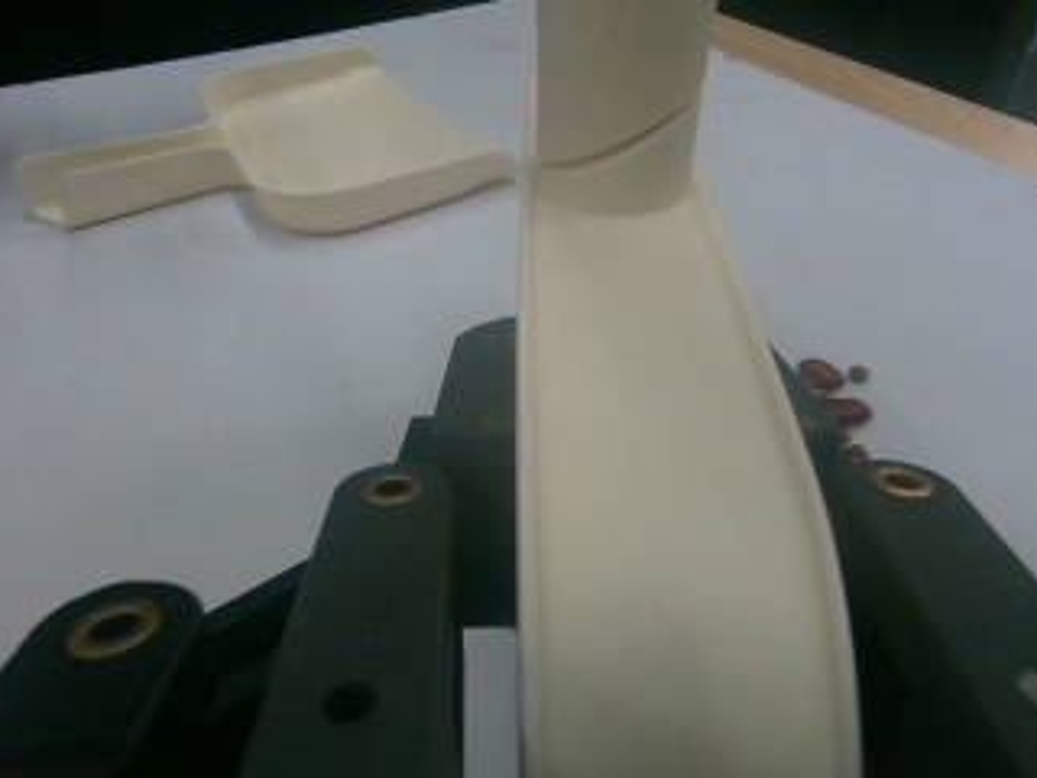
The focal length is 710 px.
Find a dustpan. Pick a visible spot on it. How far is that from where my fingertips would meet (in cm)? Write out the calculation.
Where the fingertips would meet: pixel (609, 429), depth: about 11.2 cm
Dustpan: pixel (319, 137), depth: about 34.5 cm
Ahead = object depth - fingertip depth = 34.5 - 11.2 = 23.3 cm
Right of the fingertips: about -12.4 cm
Down from the fingertips: about -13.0 cm
Distance = sqrt(ahead^2 + right^2 + down^2) = sqrt(23.3^2 + (-12.4)^2 + (-13.0)^2) = 29.4 cm
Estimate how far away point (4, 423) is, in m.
0.20
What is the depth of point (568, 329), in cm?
8.8
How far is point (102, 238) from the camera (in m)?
0.28
